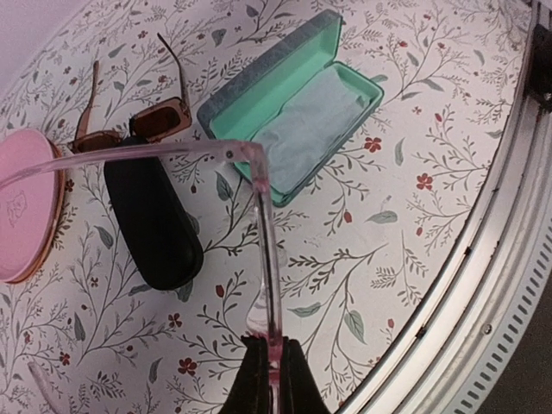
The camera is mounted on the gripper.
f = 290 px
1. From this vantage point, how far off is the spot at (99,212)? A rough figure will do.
Around 29 cm.
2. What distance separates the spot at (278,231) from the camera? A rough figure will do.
Around 26 cm.
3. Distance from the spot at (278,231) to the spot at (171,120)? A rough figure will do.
Around 16 cm.
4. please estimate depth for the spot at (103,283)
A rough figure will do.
Around 27 cm.
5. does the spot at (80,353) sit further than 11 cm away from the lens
Yes.
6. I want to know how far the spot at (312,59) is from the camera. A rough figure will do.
Around 26 cm.
